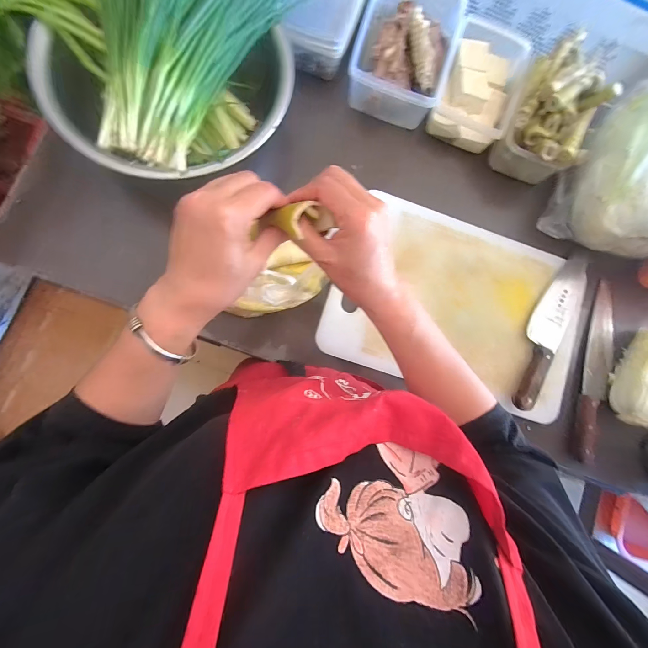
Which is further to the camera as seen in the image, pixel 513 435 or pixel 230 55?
pixel 230 55

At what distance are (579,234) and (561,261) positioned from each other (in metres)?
0.05

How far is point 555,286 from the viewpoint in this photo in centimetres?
53.2

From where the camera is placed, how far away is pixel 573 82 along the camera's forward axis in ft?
1.55

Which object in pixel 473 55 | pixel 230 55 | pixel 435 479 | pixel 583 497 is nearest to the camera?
pixel 435 479

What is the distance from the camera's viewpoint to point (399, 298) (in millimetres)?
268

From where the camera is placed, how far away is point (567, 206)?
53.0 centimetres

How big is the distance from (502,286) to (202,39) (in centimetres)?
57.6

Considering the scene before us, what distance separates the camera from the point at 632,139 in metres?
0.45

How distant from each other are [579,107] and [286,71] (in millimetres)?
479

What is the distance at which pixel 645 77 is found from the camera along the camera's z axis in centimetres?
87.0

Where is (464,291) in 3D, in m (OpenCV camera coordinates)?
(0.241, -0.055, 0.524)

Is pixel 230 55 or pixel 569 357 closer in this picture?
pixel 230 55

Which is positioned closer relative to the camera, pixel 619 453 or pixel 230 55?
pixel 230 55

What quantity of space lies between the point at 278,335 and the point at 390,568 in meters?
0.62

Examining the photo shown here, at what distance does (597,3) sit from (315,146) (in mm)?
1244

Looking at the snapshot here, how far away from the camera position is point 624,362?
0.52 meters

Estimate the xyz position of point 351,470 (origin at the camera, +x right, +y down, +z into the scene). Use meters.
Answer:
(0.019, 0.103, 0.215)

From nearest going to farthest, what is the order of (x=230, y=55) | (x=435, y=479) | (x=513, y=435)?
(x=435, y=479) → (x=513, y=435) → (x=230, y=55)

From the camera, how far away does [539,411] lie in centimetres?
49.9

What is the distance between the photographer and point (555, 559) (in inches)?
7.28

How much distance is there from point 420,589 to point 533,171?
25.03 inches

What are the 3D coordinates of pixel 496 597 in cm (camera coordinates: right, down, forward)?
(9.1, 14.4, 16.0)
